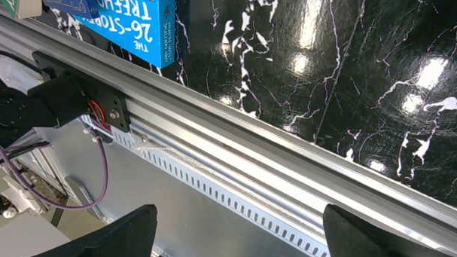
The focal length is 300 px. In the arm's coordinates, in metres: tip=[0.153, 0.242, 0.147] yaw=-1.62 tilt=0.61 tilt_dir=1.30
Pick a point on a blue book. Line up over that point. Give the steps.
Blue book: at (136, 16)
Spot straight below the gripper: (338, 99)
Gap right in the image: about -0.191 m
Gap up in the image: about 0.040 m
Image right, in the arm's axes = (cos(yaw), sin(yaw)) = (cos(-1.62), sin(-1.62)) = (-0.049, -0.999)
Image up, in the arm's axes = (-sin(yaw), cos(yaw)) = (0.999, -0.049)
Move = gap right * image right + gap up * image up = -0.191 * (-0.049, -0.999) + 0.040 * (0.999, -0.049) = (0.049, 0.189) m
Goal = tip + move = (0.153, 0.242) + (0.049, 0.189) = (0.202, 0.431) m
Length of the move = sqrt(0.049^2 + 0.189^2) = 0.195 m
Lined up before moving (within 0.02 m)? 0.195 >= 0.02, so no
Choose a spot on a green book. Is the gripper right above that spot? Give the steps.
Green book: at (22, 3)
Spot straight below the gripper: (338, 99)
Gap right in the image: about -0.382 m
Gap up in the image: about 0.030 m
Image right, in the arm's axes = (cos(yaw), sin(yaw)) = (cos(-1.62), sin(-1.62)) = (-0.049, -0.999)
Image up, in the arm's axes = (-sin(yaw), cos(yaw)) = (0.999, -0.049)
Move = gap right * image right + gap up * image up = -0.382 * (-0.049, -0.999) + 0.030 * (0.999, -0.049) = (0.049, 0.380) m
Goal = tip + move = (0.153, 0.242) + (0.049, 0.380) = (0.202, 0.622) m
Length of the move = sqrt(0.049^2 + 0.380^2) = 0.383 m
Lined up (within 0.02 m)? 0.383 >= 0.02, so no
